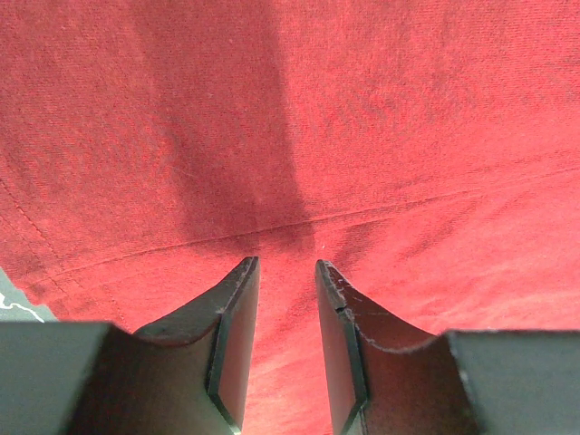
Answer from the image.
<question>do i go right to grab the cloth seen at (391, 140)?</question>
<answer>Yes.</answer>
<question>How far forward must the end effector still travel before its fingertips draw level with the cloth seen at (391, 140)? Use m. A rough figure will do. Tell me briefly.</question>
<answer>0.03 meters in the pointing direction.</answer>
